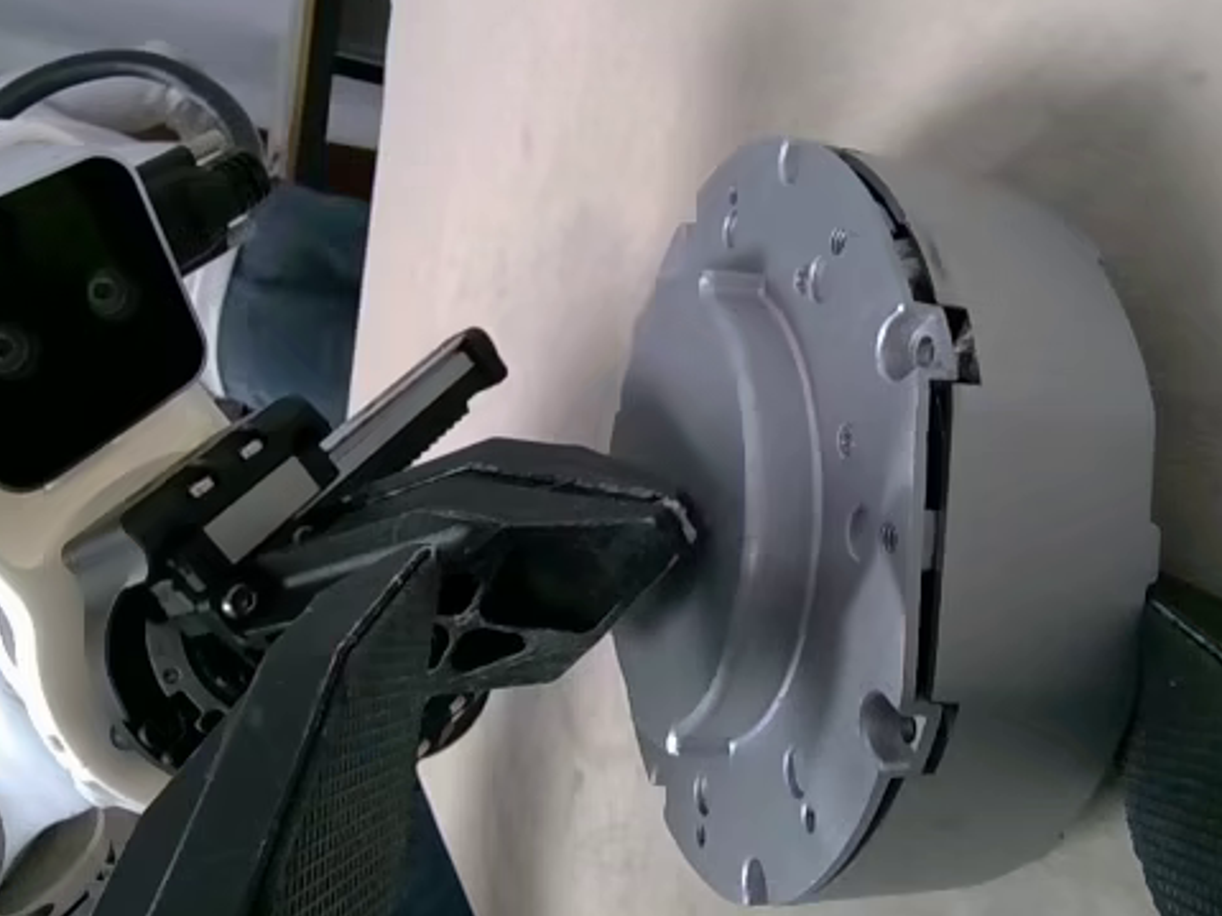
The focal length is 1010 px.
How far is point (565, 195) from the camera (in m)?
0.276
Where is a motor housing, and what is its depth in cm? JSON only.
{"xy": [1029, 531], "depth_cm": 8.5}
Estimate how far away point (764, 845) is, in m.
0.103
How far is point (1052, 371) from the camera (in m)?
0.086
